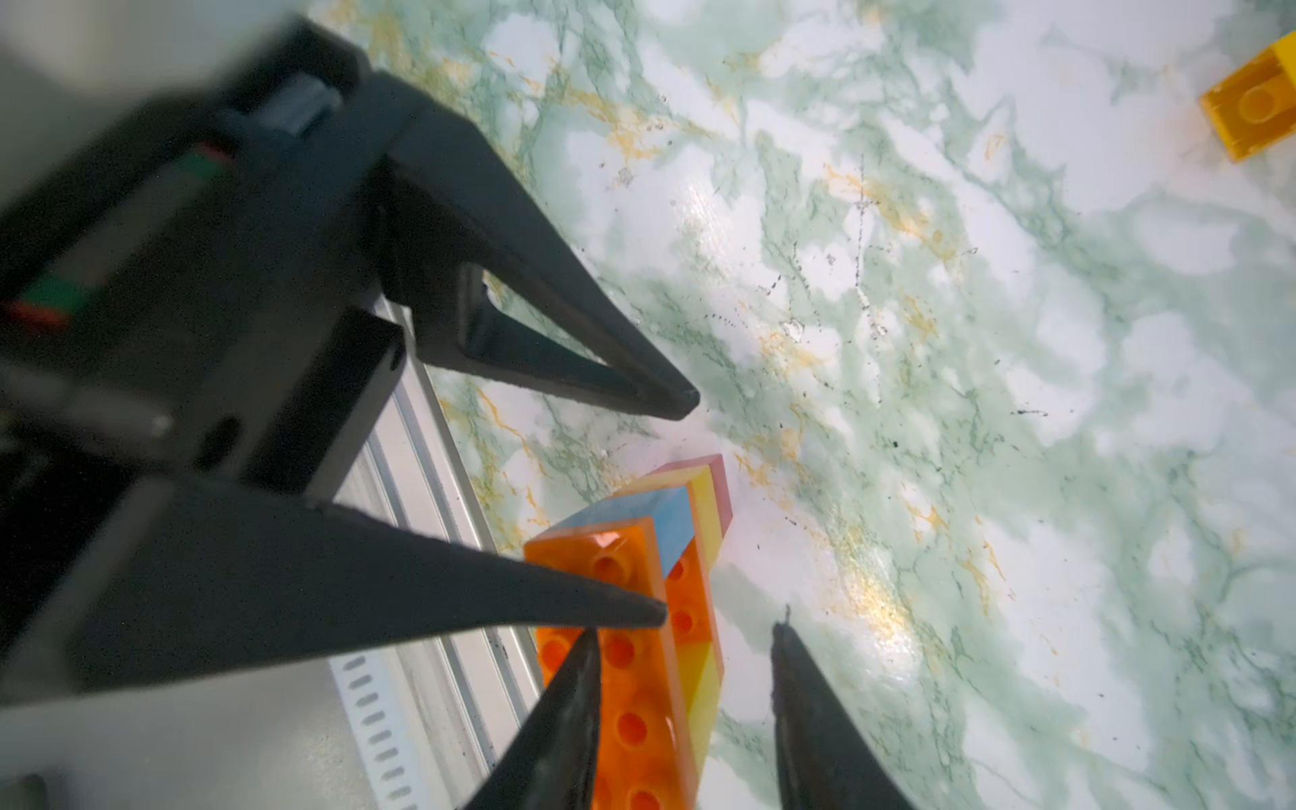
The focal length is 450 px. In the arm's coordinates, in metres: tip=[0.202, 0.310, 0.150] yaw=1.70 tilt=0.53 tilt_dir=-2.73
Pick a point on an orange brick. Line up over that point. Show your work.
Orange brick: pixel (638, 700)
Going straight down, the gripper lands at: (726, 520)
Error right in the image ≈ -0.014 m
Error up in the image ≈ -0.012 m
Image right, in the arm's axes = (cos(yaw), sin(yaw)) = (cos(1.70), sin(1.70)) = (-0.129, 0.992)
Image up, in the arm's axes = (-sin(yaw), cos(yaw)) = (-0.992, -0.129)
Move = error right × image right + error up × image up = -0.014 × (-0.129, 0.992) + (-0.012) × (-0.992, -0.129) = (0.014, -0.012) m
New position = tip + move = (0.202, 0.310) + (0.014, -0.012) = (0.216, 0.298) m
Length of the move = √(0.014² + (-0.012)²) = 0.018 m
Lined up to begin with (within 0.02 m)? 0.018 < 0.02, so yes
